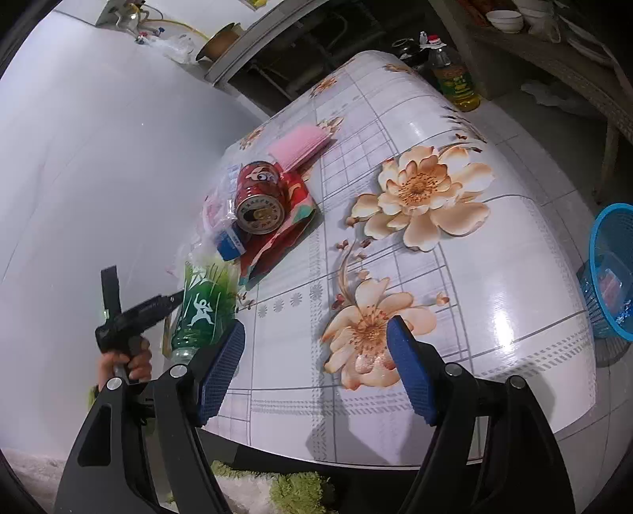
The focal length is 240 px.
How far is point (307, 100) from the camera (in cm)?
50.5
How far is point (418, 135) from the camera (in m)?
0.211
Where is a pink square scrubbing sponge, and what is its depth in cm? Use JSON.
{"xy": [304, 140], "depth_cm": 31.9}
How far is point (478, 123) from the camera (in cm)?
67.3
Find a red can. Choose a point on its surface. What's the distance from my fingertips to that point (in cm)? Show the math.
Where the fingertips would meet: at (315, 328), depth: about 12.9 cm
Red can: at (260, 199), depth: about 27.1 cm
Forward = object depth - fingertip depth = 27.1 - 12.9 = 14.2 cm
Right of the fingertips: about -6.2 cm
Down from the fingertips: about -10.9 cm
Total distance = sqrt(forward^2 + right^2 + down^2) = sqrt(14.2^2 + (-6.2)^2 + (-10.9)^2) = 18.9 cm
